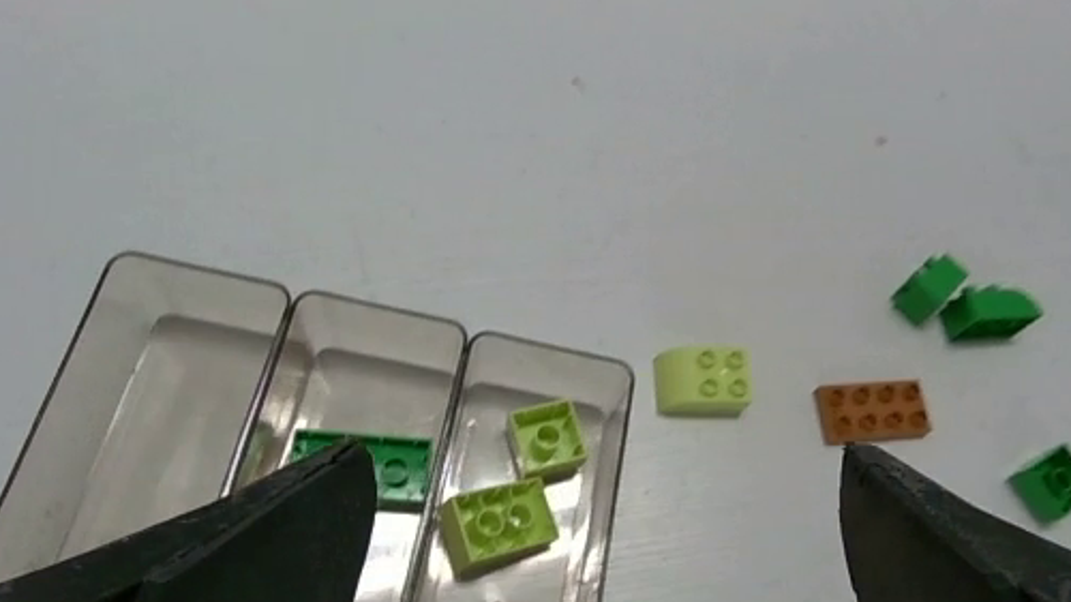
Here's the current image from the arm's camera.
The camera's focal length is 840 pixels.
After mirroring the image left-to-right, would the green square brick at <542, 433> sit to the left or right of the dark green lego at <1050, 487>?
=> right
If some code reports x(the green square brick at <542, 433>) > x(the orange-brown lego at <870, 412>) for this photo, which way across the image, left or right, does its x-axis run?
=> left
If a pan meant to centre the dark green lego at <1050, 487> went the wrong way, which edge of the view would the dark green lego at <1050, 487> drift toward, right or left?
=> right
